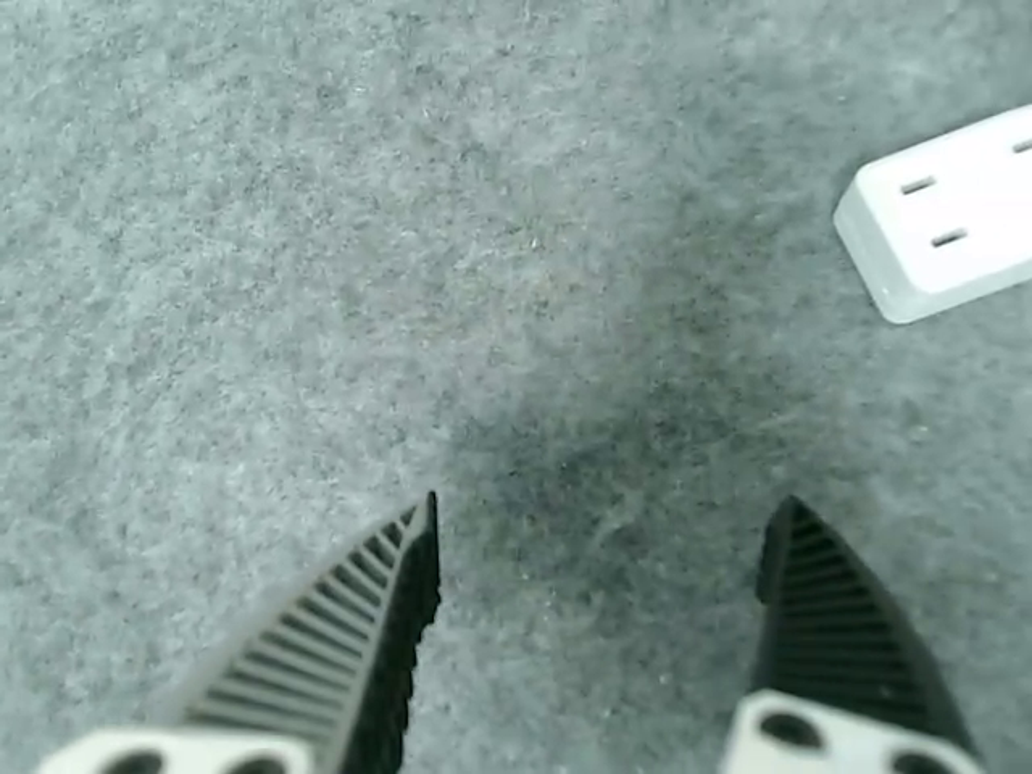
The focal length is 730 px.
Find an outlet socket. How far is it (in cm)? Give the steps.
Pixel: (944, 226)
Endpoints: (924, 142), (980, 295)
Size in pixels = √((980 − 924)² + (295 − 142)²) = 163 px
Actual size ≈ 2.6 cm
Distance = focal length × actual size / size in pixels = 730 × 2.6 / 163 = 11.6 cm
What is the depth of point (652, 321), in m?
0.138
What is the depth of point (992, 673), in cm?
12.9
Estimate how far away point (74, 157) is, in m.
0.158
